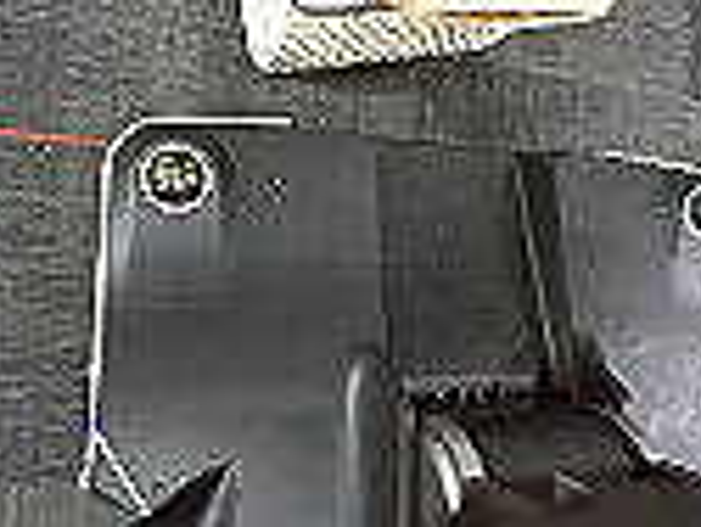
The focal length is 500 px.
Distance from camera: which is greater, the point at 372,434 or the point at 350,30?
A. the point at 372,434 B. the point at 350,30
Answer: B. the point at 350,30
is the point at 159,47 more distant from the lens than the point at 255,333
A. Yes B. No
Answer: A. Yes
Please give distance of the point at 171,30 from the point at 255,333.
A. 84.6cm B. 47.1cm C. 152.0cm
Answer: B. 47.1cm
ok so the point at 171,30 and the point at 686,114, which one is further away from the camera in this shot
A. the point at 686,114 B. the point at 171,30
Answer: A. the point at 686,114
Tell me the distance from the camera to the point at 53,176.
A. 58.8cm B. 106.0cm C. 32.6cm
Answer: A. 58.8cm
